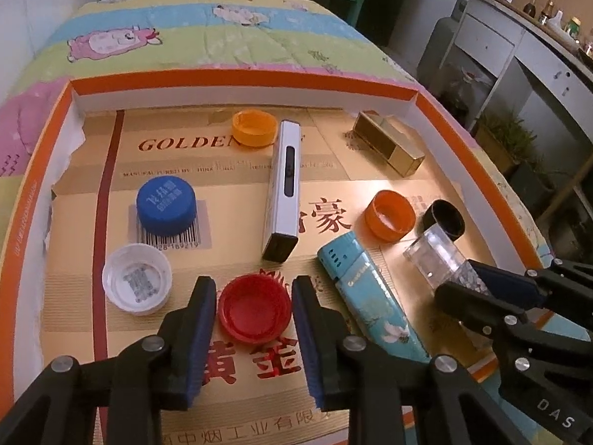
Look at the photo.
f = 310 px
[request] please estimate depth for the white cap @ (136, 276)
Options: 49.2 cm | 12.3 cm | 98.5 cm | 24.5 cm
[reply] 12.3 cm
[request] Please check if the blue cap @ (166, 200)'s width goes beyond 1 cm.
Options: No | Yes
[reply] Yes
